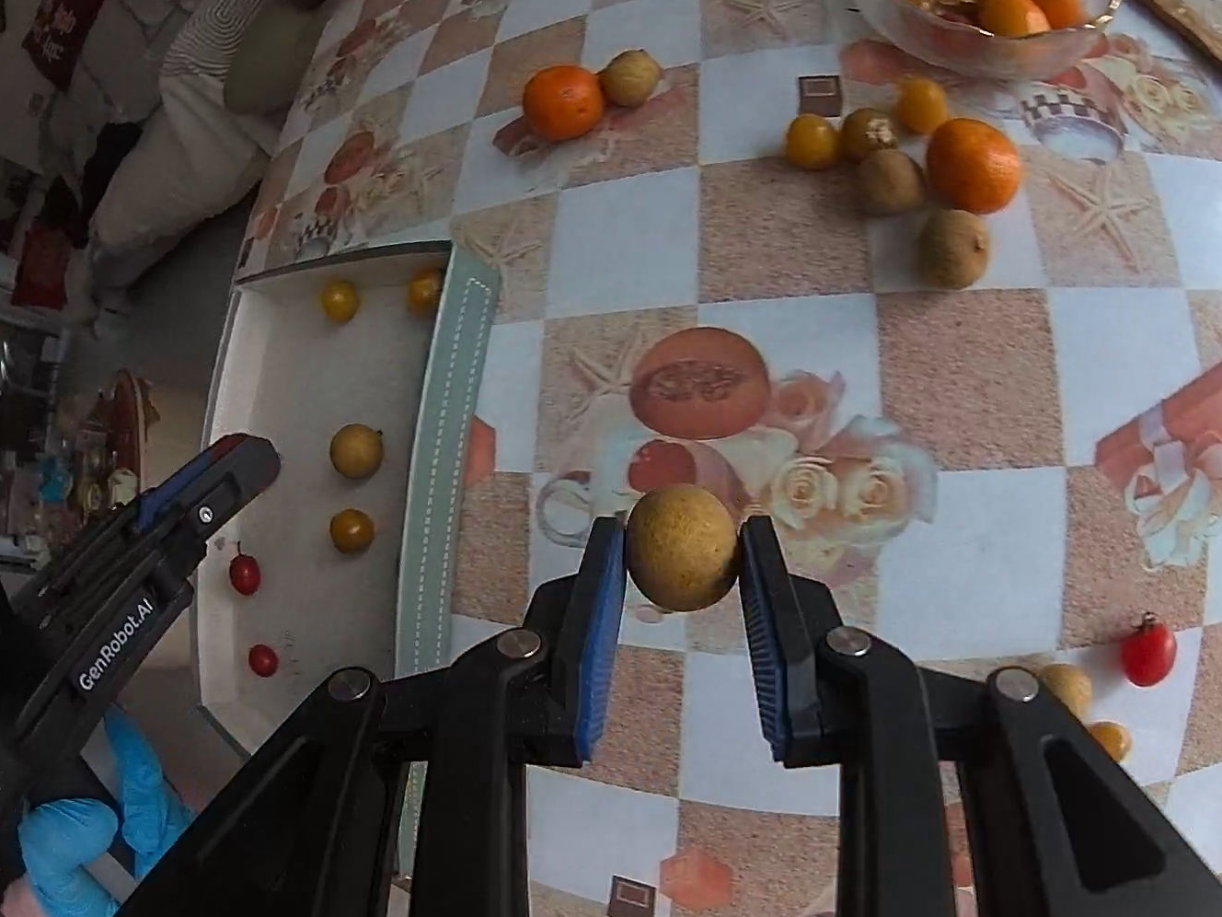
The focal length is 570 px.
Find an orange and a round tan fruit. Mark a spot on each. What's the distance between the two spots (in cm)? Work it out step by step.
Orange: pixel (562, 102), depth ~ 22.4 cm
Round tan fruit: pixel (682, 546), depth ~ 10.4 cm
Gap in the image plane ~ 16.6 cm
Depth gap = 22.4 - 10.4 = 12.0 cm
Distance = sqrt(gap in the image plane**2 + depth gap**2) = sqrt(16.6**2 + 12.0**2) = 20.5 cm
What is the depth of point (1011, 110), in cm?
18.6
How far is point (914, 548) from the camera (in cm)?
17.0
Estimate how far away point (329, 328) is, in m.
0.279
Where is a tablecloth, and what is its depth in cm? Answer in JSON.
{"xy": [970, 365], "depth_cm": 17.6}
